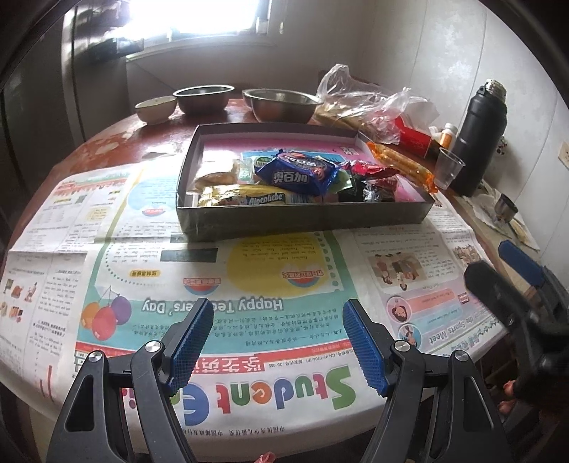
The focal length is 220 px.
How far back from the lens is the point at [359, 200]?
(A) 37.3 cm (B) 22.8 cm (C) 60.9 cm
(B)
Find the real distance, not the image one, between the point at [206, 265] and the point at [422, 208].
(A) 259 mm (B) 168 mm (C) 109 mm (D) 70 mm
(A)
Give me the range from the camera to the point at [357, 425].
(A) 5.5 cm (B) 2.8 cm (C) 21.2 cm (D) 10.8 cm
(D)
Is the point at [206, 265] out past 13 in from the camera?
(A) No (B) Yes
(A)
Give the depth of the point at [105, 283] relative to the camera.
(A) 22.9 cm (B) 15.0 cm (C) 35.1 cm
(B)
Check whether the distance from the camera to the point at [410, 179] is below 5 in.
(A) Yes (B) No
(B)
